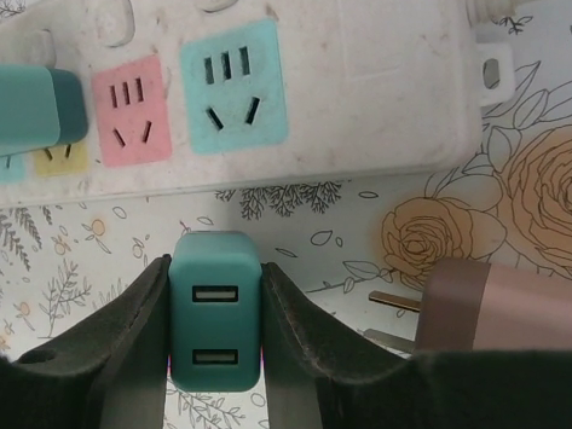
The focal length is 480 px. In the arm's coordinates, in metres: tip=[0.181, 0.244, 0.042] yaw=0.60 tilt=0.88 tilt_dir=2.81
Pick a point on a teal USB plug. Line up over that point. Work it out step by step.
Teal USB plug: pixel (217, 313)
Where the gripper would land: (271, 249)
Error right in the picture: about 0.013 m (measured in the arm's xy plane; from this camera angle, the point appears left of the landing spot)
Error up in the picture: about -0.004 m
Picture right, in the arm's axes = (cos(yaw), sin(yaw)) = (cos(0.60), sin(0.60)) = (0.825, 0.565)
Picture up, in the arm's axes = (-sin(yaw), cos(yaw)) = (-0.565, 0.825)
Move = error right * picture right + error up * picture up = 0.013 * (0.825, 0.565) + (-0.004) * (-0.565, 0.825) = (0.013, 0.004) m
Target = tip + move = (0.181, 0.244) + (0.013, 0.004) = (0.194, 0.248) m
Distance to move = sqrt(0.013^2 + 0.004^2) = 0.014 m
Already lined up (within 0.02 m)? 0.014 < 0.02, so yes
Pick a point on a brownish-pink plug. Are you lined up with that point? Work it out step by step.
Brownish-pink plug: pixel (510, 308)
Where the gripper would land: (271, 249)
Error right in the picture: about 0.079 m
Error up in the picture: about 0.004 m
Picture right, in the arm's axes = (cos(yaw), sin(yaw)) = (cos(0.60), sin(0.60)) = (0.825, 0.565)
Picture up, in the arm's axes = (-sin(yaw), cos(yaw)) = (-0.565, 0.825)
Move = error right * picture right + error up * picture up = 0.079 * (0.825, 0.565) + 0.004 * (-0.565, 0.825) = (0.063, 0.048) m
Target = tip + move = (0.181, 0.244) + (0.063, 0.048) = (0.244, 0.292) m
Distance to move = sqrt(0.063^2 + 0.048^2) = 0.079 m
Lined up (within 0.02 m)? 0.079 >= 0.02, so no
